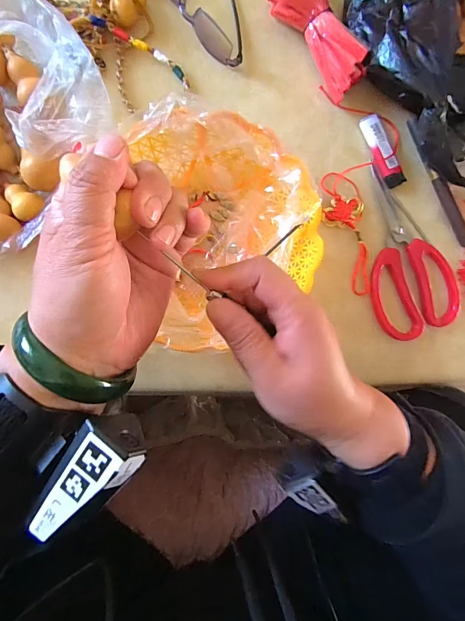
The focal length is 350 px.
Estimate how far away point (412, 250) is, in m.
0.360
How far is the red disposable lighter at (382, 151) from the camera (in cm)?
37.7
